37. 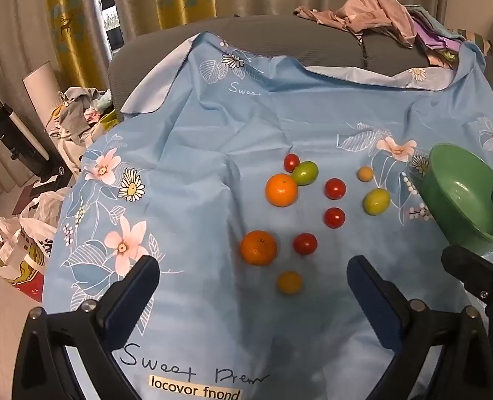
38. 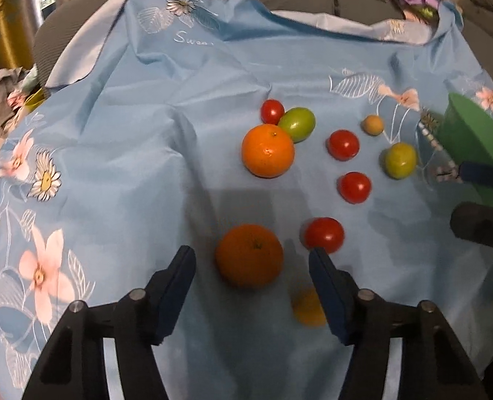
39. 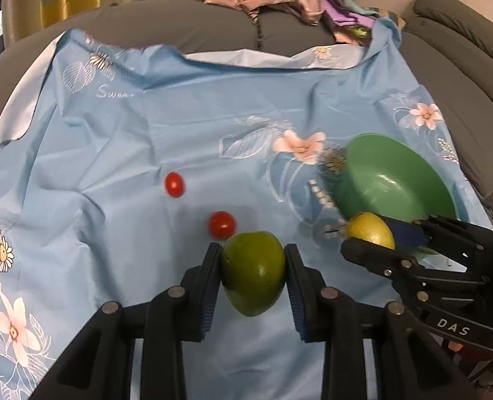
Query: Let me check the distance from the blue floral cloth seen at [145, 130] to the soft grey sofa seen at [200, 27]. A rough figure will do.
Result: 31 cm or so.
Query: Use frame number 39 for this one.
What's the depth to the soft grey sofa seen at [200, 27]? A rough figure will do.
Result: About 40 cm from the camera.
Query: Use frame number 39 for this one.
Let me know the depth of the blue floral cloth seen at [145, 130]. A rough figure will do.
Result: 32 cm, roughly.
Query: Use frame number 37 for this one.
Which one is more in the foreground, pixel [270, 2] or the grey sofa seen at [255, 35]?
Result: Pretty sure it's the grey sofa seen at [255, 35].
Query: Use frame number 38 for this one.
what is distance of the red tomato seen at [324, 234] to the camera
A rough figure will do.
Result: 15 cm.
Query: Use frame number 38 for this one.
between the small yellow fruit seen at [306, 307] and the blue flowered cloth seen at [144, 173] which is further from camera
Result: My answer is the blue flowered cloth.
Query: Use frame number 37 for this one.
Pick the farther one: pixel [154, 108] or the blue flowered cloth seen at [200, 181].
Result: Pixel [154, 108] is further away.
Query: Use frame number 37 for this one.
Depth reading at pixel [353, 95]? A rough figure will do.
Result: I'd estimate 51 cm.
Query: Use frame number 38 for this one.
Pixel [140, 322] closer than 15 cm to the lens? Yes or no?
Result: Yes.
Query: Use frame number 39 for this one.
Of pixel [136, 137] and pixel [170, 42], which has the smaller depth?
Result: I'd say pixel [136, 137].
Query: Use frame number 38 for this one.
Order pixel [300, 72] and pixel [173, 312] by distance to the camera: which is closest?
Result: Pixel [173, 312].
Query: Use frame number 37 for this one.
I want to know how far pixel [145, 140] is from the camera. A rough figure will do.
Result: About 42 cm.
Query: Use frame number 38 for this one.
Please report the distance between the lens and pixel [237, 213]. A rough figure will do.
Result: It's roughly 17 cm from the lens.
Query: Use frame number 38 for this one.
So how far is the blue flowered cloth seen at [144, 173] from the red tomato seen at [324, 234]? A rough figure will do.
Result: About 14 cm, straight-line.
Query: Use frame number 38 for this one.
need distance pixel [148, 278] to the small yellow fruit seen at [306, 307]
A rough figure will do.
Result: 11 cm
